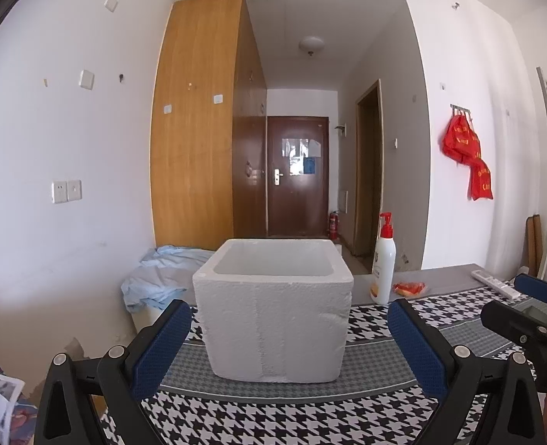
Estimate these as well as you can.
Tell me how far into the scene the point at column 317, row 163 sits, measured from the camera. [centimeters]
Around 378.3cm.
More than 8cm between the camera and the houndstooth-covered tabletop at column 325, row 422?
yes
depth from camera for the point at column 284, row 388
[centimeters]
Approximately 25.9cm.
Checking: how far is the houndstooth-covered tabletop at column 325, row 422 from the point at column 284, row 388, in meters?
Straight line: 0.078m.
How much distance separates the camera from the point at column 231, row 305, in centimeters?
Close to 24.4cm.
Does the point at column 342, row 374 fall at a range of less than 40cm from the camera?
yes
